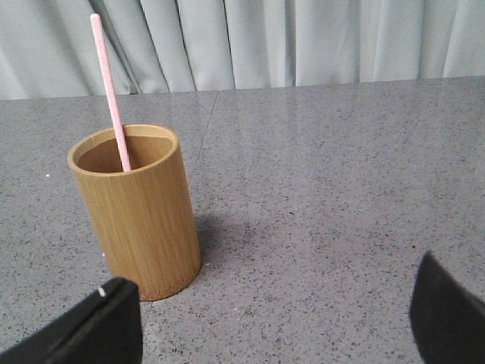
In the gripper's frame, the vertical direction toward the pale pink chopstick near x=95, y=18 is up.
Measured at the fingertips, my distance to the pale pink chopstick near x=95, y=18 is 298 mm.
